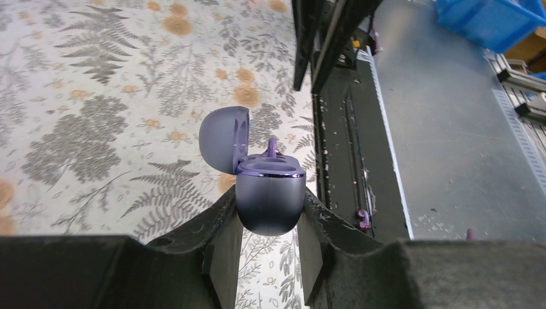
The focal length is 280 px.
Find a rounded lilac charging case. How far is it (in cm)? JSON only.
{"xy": [270, 173], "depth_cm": 9.7}
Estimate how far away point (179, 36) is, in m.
0.442
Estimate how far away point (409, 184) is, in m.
0.432
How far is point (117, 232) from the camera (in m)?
0.286
